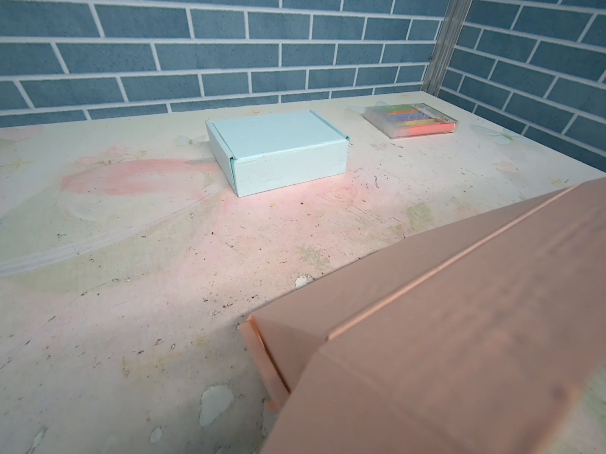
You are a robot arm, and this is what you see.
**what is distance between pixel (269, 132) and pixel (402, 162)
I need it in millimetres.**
Approx. 202 millimetres.

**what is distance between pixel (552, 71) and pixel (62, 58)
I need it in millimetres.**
Approx. 838 millimetres.

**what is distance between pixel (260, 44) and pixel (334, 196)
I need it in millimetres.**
Approx. 360 millimetres.

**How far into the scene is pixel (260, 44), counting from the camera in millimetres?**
Approx. 502 millimetres.

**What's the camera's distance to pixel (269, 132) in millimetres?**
Approx. 327 millimetres.

